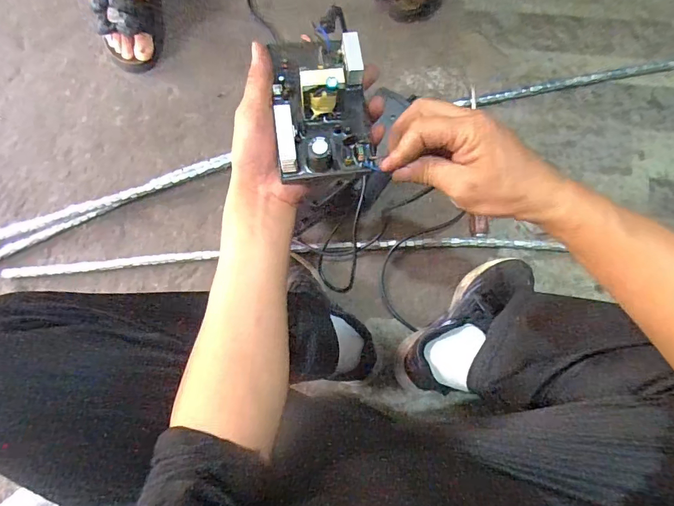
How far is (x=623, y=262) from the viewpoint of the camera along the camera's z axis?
11.29 inches

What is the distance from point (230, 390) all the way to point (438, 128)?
0.26 m

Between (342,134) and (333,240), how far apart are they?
12.95 inches

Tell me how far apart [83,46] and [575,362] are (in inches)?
35.38

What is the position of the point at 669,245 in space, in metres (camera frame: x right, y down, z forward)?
(0.221, -0.005, 0.271)

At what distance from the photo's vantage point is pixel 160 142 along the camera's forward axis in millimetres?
719

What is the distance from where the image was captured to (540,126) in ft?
2.27

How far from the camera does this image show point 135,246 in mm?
704

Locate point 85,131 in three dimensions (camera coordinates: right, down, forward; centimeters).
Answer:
(-43.8, -21.1, 70.8)

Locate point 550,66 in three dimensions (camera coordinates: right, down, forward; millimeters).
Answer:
(367, -319, 700)

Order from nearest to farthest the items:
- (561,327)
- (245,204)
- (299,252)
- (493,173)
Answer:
(493,173), (245,204), (561,327), (299,252)

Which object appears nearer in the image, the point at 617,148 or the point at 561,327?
the point at 561,327

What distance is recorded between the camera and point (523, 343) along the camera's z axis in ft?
1.60

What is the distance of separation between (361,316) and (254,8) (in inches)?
23.11

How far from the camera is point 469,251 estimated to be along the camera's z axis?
2.202 ft

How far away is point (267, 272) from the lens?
351 mm

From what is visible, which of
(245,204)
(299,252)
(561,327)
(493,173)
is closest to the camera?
(493,173)

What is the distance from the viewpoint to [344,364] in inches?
21.92

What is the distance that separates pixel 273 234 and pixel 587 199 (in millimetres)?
242

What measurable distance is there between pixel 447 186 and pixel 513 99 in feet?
1.55

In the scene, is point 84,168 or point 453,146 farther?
point 84,168

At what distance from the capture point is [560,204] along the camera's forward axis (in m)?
0.29

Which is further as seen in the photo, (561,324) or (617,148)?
(617,148)
